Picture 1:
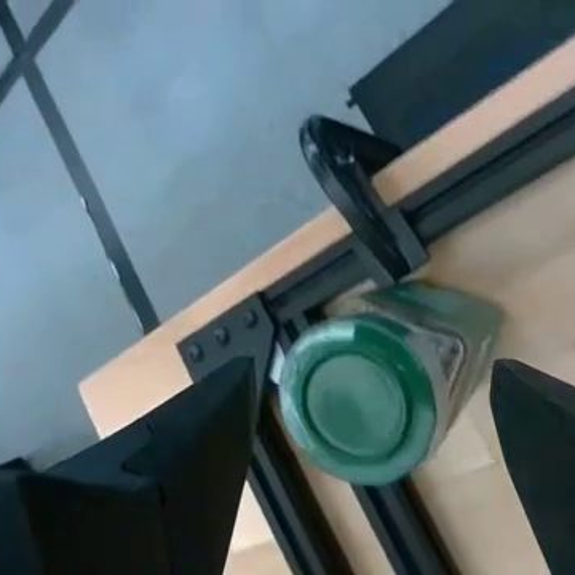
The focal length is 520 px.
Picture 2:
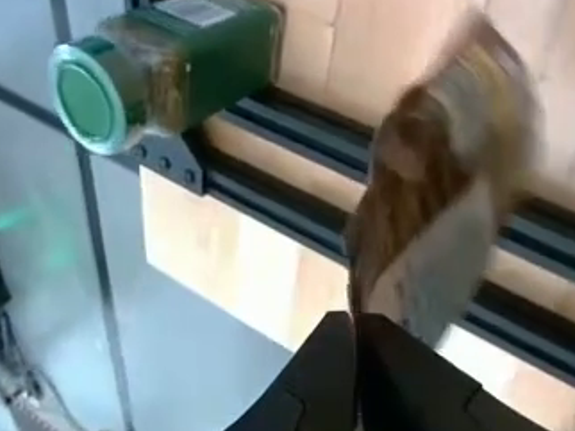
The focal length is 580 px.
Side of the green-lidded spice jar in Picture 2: left.
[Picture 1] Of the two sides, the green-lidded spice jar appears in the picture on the right.
